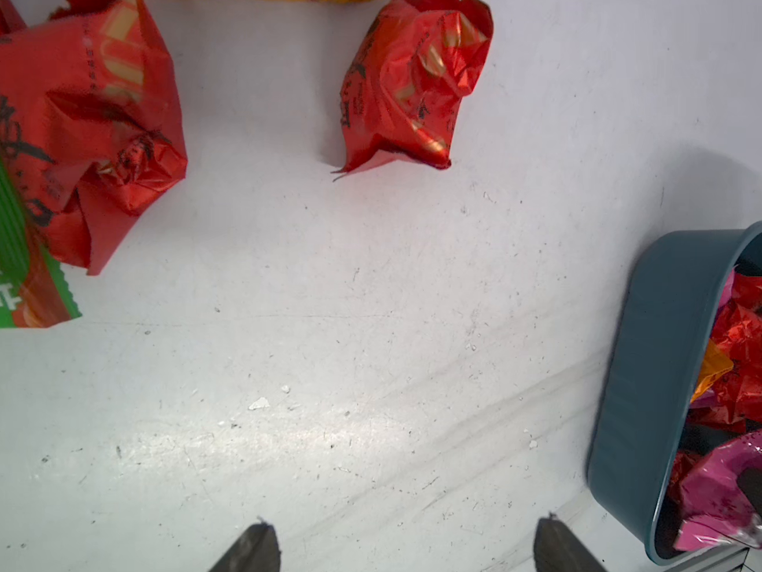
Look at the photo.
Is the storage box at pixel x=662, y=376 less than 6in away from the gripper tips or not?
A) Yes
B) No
B)
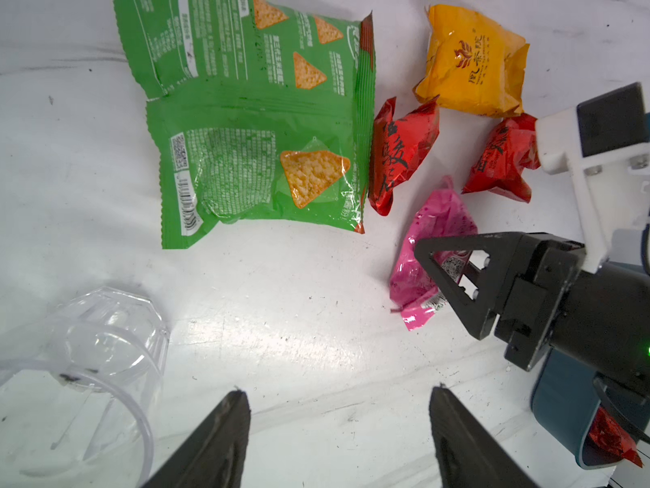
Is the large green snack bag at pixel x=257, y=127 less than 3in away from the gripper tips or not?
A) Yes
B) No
B)
